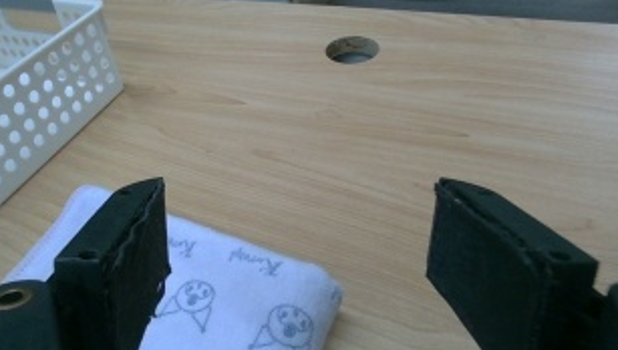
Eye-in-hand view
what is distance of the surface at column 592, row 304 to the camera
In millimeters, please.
It's 69 mm away.
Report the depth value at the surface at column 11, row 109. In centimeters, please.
About 28.8 cm.
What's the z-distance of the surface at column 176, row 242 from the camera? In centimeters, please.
It's 23.2 cm away.
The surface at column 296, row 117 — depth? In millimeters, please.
Roughly 348 mm.
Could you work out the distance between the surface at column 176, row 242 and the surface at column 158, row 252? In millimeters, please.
Best guess: 156 mm.
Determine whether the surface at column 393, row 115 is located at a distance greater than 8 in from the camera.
Yes.
